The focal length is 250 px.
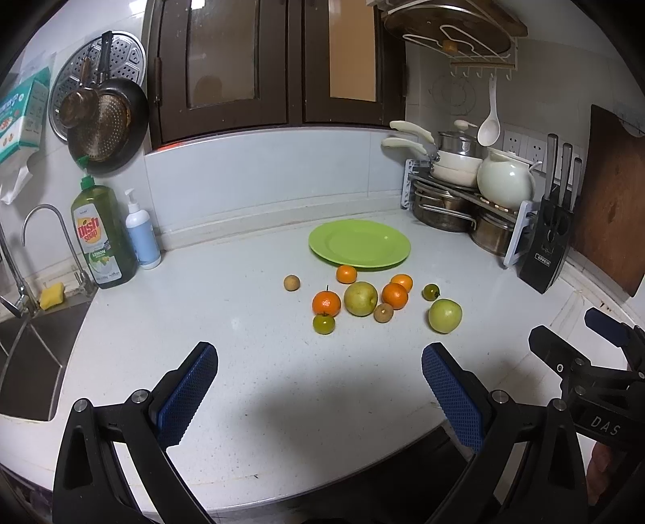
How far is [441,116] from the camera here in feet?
1.957

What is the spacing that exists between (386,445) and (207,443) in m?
0.185

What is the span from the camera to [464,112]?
532 millimetres

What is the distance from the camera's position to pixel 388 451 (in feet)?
0.631

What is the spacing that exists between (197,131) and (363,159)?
457mm

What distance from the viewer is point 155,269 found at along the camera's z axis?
47.0 cm

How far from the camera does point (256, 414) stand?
0.230 m

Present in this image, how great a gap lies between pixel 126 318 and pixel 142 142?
38.1 cm

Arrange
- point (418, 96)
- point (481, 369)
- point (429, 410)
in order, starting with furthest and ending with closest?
point (418, 96) > point (481, 369) > point (429, 410)

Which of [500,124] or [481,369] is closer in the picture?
[481,369]

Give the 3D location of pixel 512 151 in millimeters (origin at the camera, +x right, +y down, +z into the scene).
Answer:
(560, -355, 492)

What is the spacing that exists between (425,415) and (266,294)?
0.300m

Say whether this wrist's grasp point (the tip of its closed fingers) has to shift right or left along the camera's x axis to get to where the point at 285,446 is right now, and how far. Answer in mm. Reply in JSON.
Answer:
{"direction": "left", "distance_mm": 34}

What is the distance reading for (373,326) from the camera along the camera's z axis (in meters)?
0.343

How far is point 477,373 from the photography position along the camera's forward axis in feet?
0.846

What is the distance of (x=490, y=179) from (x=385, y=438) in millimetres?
545

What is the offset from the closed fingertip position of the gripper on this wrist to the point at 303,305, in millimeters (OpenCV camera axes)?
(-25, 15, 252)

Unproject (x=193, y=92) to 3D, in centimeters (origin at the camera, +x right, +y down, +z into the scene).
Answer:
(-31.9, -45.5, 43.7)

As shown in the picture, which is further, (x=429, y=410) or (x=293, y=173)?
(x=293, y=173)

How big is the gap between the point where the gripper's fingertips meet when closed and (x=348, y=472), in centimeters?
16.2

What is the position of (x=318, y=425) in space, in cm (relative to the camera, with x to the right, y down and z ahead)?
(-0.2, 15.7, 22.1)

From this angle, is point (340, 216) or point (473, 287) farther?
point (340, 216)

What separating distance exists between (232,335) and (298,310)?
0.346ft

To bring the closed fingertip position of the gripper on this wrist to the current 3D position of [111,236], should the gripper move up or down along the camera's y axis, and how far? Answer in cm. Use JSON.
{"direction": "up", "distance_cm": 11.1}

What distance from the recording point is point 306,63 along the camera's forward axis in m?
0.487

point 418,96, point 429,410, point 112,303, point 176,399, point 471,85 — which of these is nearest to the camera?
point 176,399

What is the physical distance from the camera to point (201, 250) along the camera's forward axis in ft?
1.756
